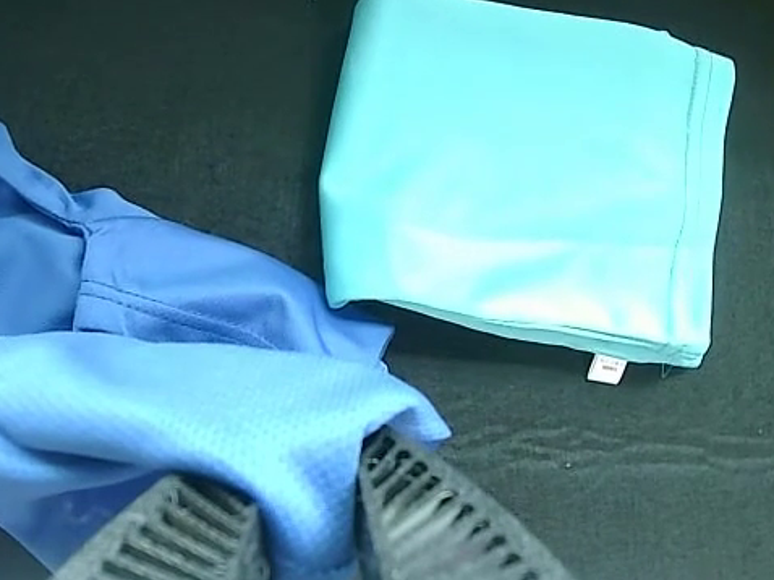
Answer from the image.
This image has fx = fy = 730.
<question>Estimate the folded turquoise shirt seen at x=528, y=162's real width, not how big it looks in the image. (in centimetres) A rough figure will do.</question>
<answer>17 centimetres</answer>
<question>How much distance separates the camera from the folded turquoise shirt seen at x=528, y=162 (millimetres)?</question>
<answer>310 millimetres</answer>
